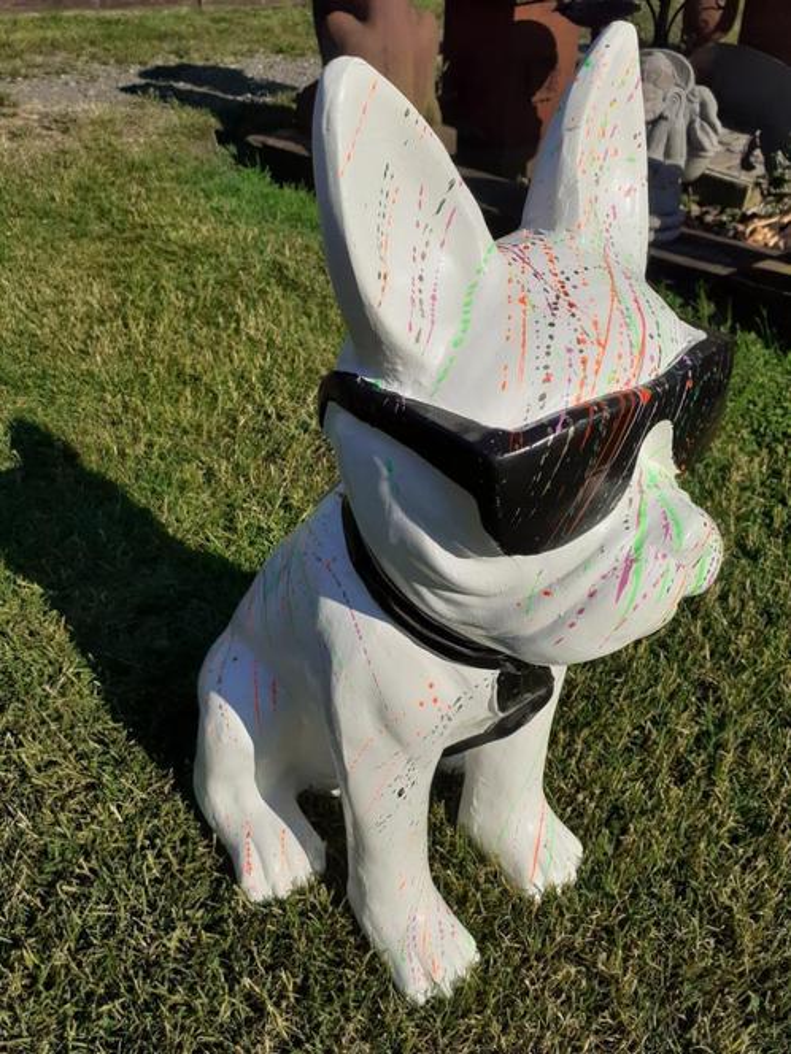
At its longest, the french bulldog figurine at 458,507 measures roughly 67.0 cm.
